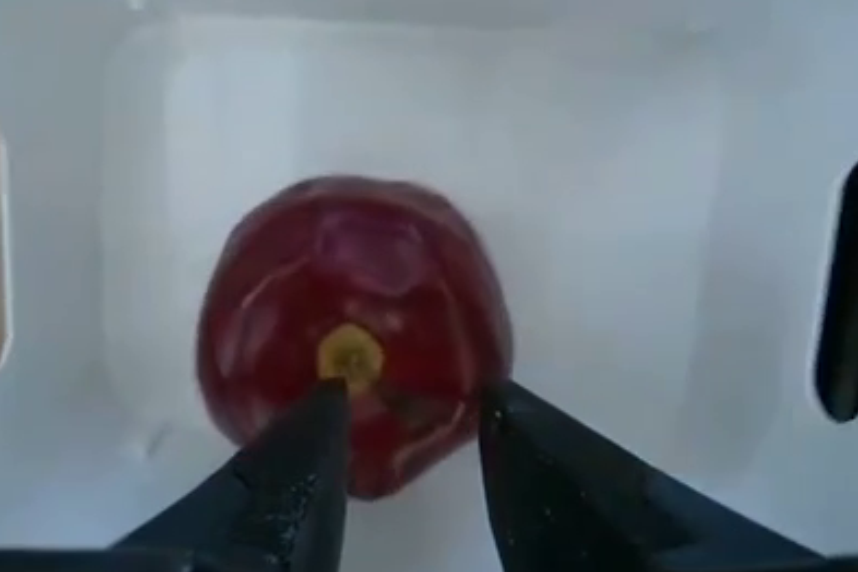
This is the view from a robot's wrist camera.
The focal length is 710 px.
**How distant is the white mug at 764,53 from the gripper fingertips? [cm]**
I don't see a white mug.

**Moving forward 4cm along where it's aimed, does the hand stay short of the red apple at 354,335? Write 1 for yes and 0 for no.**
0

